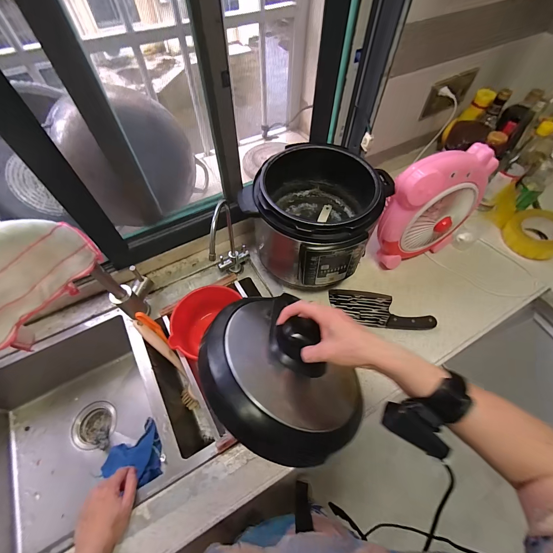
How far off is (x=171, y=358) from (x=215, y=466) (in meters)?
0.266

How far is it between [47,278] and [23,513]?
60.1 cm

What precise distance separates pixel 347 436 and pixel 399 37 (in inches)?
30.55

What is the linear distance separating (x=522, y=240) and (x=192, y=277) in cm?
95.9

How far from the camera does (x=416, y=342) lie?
2.117ft

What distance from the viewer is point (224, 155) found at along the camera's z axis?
0.607 m

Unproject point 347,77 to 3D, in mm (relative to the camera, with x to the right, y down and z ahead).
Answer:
(170, -478, 665)

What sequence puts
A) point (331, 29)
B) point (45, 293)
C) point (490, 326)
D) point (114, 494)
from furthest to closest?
point (490, 326)
point (331, 29)
point (114, 494)
point (45, 293)

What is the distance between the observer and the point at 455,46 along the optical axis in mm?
695

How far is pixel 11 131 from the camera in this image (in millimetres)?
374

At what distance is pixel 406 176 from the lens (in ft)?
1.725

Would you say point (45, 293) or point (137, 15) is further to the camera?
point (137, 15)

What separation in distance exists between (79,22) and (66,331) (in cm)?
65.6

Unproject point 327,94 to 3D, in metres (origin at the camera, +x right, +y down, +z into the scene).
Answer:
(0.111, -0.397, 0.602)

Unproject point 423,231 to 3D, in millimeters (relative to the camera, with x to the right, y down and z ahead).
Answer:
(343, -105, 642)

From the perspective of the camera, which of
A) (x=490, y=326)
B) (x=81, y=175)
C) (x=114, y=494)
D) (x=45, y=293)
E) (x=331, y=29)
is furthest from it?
(x=490, y=326)

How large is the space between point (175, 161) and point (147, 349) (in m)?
0.442

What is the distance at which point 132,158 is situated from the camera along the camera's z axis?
0.547 metres

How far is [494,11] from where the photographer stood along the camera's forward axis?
2.132 feet

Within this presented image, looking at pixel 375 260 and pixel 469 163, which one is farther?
pixel 375 260

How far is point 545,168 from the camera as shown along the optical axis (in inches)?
33.26

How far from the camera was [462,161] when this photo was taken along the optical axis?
0.522 metres
